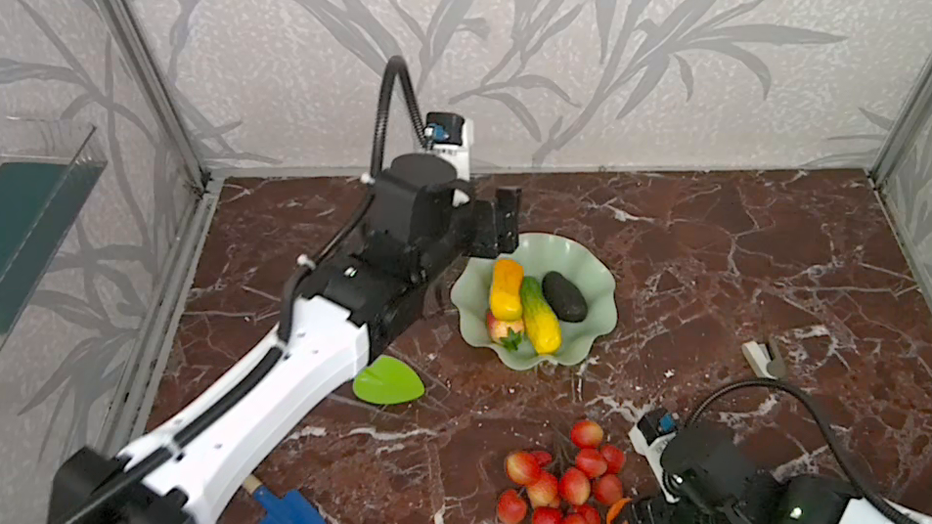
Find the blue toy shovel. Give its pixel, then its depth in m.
(290, 520), 0.860 m
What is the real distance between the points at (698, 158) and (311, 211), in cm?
67.4
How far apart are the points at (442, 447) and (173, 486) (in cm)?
52.3
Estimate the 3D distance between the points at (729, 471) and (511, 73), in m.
0.705
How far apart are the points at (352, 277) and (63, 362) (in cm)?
57.4
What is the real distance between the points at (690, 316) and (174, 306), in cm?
77.6
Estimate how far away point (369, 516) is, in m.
0.872
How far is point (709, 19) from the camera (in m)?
1.066
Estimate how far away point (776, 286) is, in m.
1.098
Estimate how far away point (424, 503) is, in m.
0.882
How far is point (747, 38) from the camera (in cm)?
109.2
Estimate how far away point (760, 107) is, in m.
1.193
